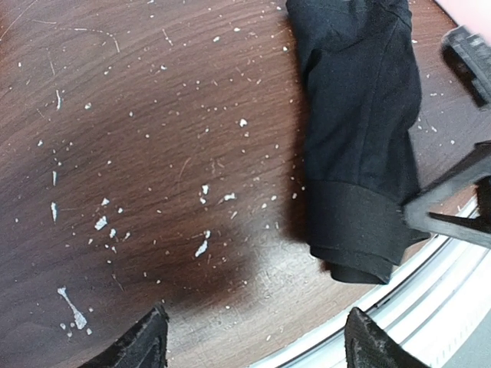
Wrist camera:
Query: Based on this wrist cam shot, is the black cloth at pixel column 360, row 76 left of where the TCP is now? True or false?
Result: false
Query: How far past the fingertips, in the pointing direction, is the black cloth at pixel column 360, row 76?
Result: ~0.116 m
